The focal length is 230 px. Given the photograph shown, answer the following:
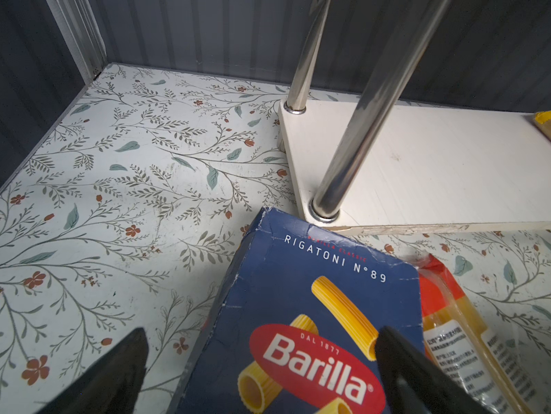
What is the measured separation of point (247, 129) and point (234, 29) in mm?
211

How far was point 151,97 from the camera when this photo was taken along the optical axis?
15.32 inches

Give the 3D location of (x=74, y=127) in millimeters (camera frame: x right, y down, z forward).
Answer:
(-294, -108, 321)

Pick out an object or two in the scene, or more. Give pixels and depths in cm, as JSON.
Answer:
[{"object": "chrome leg", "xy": [360, 136], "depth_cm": 15.1}, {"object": "shelf", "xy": [432, 171], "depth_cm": 28.5}, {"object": "flowered mat", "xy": [92, 179], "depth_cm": 27.8}, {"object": "rigatoni box", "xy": [271, 286], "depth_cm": 17.5}]

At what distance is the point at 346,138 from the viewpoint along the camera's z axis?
16.0 centimetres

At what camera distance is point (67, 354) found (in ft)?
0.593

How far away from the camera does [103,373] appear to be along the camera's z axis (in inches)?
2.57

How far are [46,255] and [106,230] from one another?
55mm

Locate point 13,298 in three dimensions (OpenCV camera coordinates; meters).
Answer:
(-0.238, 0.077, 0.195)

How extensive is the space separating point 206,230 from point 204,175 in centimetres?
8.2

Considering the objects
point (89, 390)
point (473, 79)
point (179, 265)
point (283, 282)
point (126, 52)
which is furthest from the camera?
point (473, 79)

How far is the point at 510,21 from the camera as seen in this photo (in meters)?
0.456

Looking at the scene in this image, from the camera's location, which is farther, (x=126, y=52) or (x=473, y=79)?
(x=473, y=79)

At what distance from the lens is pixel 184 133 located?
0.352 m

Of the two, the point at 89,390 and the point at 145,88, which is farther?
the point at 145,88

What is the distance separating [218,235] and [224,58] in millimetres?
389

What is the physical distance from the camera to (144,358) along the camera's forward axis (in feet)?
0.288

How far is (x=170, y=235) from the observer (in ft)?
0.837
